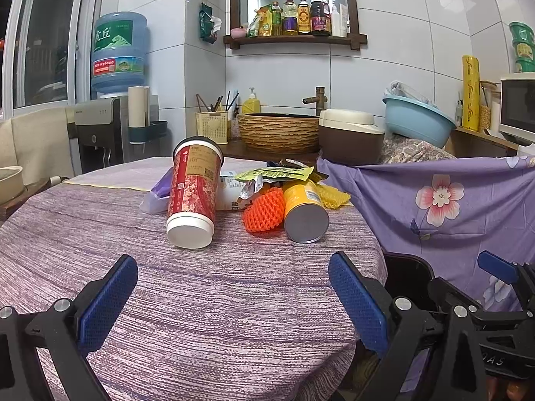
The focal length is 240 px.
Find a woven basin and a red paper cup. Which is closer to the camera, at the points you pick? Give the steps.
Woven basin: pixel (279, 131), depth ≈ 84.6 cm
Red paper cup: pixel (192, 195), depth ≈ 31.8 cm
Comparison: 31.8 < 84.6
Answer: red paper cup
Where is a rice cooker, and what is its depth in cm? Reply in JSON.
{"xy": [350, 139], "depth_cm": 69.2}
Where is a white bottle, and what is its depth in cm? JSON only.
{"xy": [230, 193], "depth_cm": 41.5}
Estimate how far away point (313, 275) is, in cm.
27.4
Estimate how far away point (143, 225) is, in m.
0.39
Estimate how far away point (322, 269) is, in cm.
28.3
